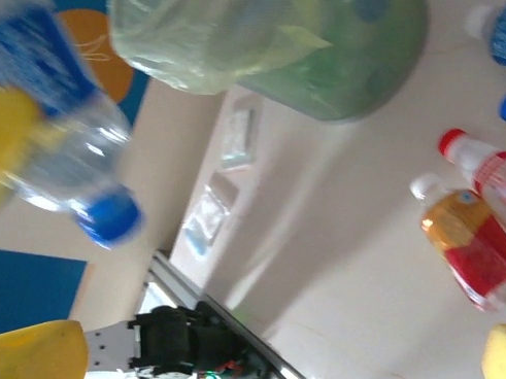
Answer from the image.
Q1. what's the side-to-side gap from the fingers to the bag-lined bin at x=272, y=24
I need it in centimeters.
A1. 1cm left, more or less.

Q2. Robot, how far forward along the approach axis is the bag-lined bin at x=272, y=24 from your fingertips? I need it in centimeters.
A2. Around 30cm to go.

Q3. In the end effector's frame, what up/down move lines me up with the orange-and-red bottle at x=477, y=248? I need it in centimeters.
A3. Move 11cm down.

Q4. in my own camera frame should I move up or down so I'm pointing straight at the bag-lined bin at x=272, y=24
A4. In the picture, up.

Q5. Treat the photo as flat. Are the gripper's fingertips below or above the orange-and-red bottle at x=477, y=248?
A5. In the photo, the gripper's fingertips are below the orange-and-red bottle at x=477, y=248.

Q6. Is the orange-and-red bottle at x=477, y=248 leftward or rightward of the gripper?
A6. Hmm, right.

